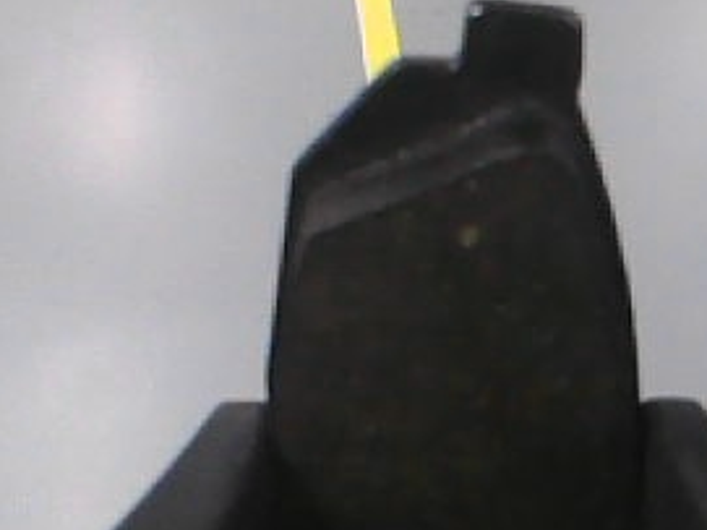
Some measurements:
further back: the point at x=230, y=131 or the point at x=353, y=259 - the point at x=230, y=131
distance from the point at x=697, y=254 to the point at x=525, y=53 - 153 cm
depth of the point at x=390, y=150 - 13 cm
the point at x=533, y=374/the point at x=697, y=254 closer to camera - the point at x=533, y=374
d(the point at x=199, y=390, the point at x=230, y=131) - 48 cm
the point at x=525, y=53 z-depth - 13 cm
